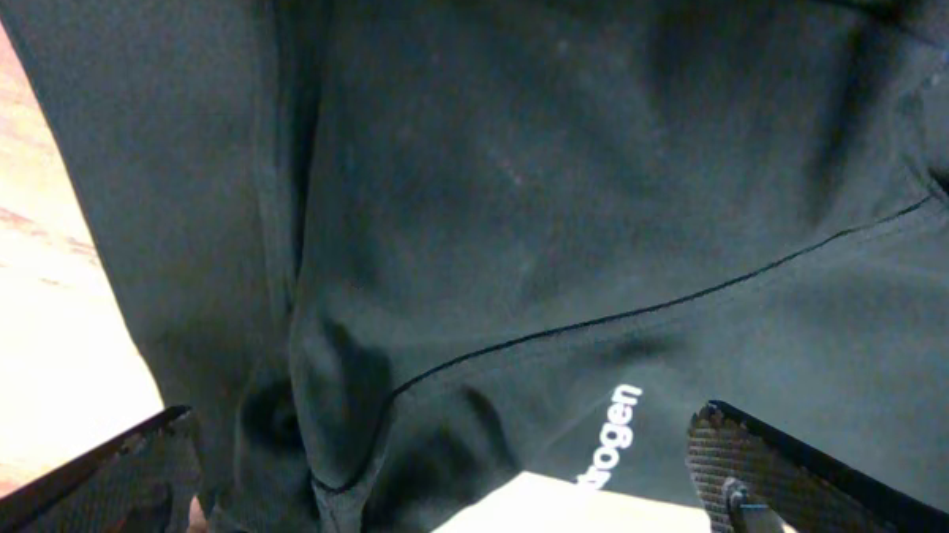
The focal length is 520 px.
Seen from the wrist camera, if a straight sideways move brings the gripper against the white logo, which side of the white logo, left or right, stays untouched?
A) left
B) right
=> B
Where would you grab the white logo, its left or right side, to pull it out toward the nearest side edge of the image?
A) right
B) left
=> A
